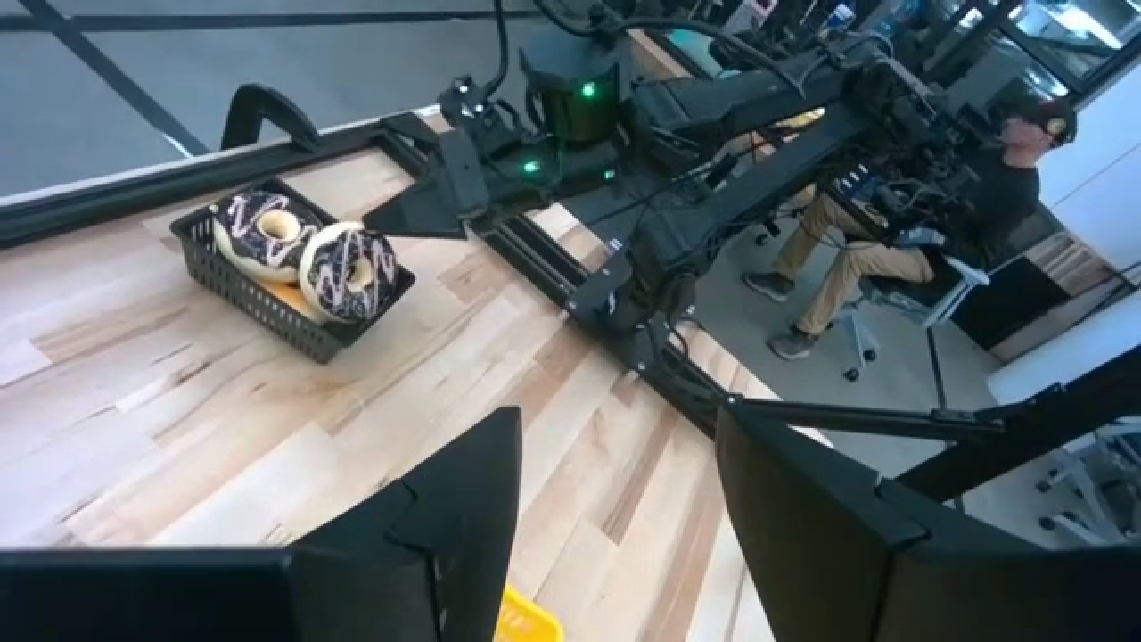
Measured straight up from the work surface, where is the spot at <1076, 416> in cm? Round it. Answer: 29 centimetres
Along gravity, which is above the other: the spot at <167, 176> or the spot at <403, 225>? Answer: the spot at <403, 225>
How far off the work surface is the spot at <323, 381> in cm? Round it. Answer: 0 centimetres
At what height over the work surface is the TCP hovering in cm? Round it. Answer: 34 centimetres
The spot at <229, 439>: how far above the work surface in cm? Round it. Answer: 0 centimetres
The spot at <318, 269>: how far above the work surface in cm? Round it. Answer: 7 centimetres
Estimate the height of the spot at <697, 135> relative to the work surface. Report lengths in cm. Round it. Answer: 28 centimetres
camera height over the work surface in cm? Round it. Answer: 42 centimetres
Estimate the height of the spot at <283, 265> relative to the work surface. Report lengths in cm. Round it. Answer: 6 centimetres
